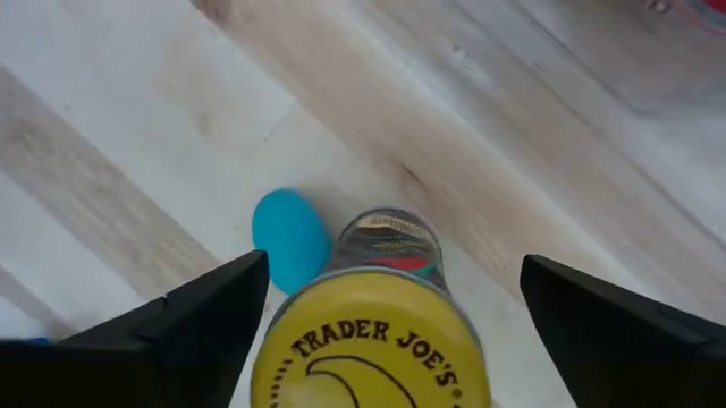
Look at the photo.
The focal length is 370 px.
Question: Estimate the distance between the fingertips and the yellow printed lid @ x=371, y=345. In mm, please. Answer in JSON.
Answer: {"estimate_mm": 47}

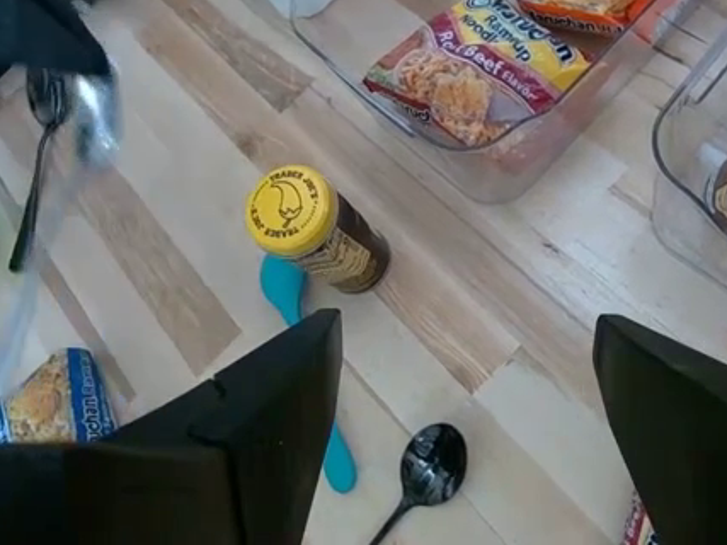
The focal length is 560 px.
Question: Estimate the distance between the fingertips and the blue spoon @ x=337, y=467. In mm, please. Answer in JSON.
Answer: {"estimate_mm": 270}

